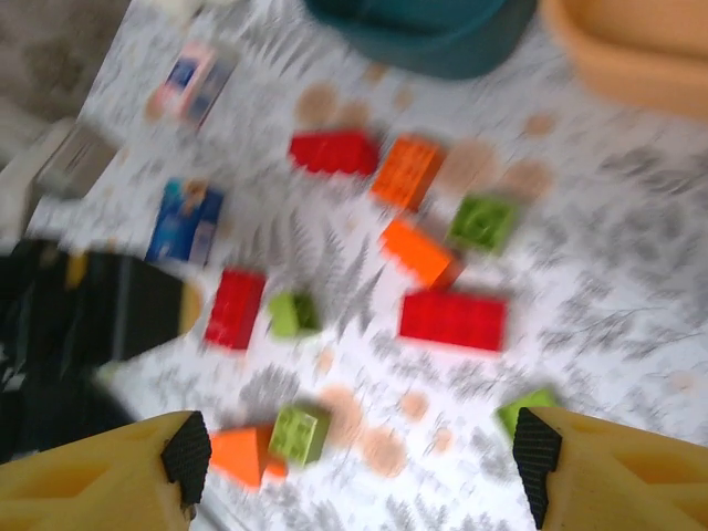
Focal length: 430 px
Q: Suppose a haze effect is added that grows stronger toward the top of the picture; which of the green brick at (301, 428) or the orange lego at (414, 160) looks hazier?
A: the orange lego
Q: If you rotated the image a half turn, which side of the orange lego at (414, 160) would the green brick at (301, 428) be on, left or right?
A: right
